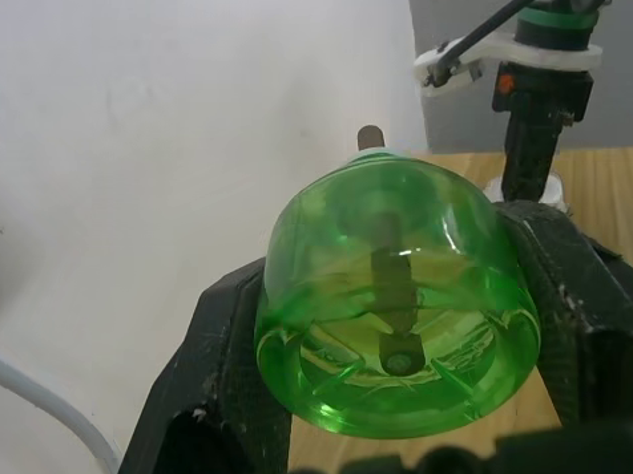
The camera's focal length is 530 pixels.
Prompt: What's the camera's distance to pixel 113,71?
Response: 330 mm.

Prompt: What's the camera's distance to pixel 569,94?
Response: 295 mm.

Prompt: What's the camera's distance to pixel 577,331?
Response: 62 mm.

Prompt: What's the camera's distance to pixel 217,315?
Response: 80 mm.

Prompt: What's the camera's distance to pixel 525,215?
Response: 86 mm.

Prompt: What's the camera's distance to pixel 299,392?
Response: 84 mm.

